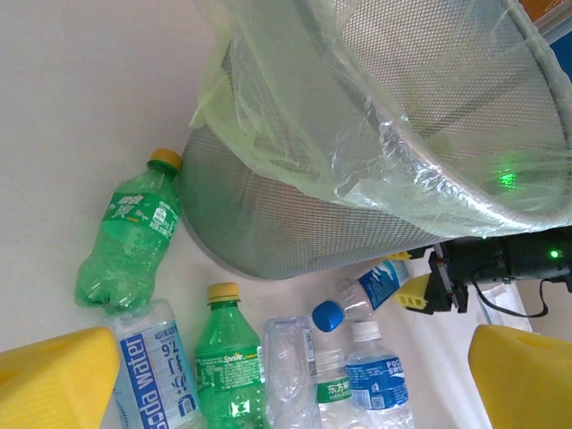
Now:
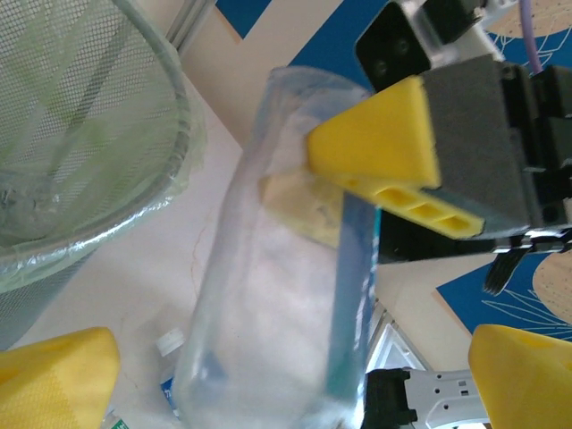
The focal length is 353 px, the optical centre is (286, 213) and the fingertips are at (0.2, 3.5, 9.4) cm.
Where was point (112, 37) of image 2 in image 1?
[511, 76]
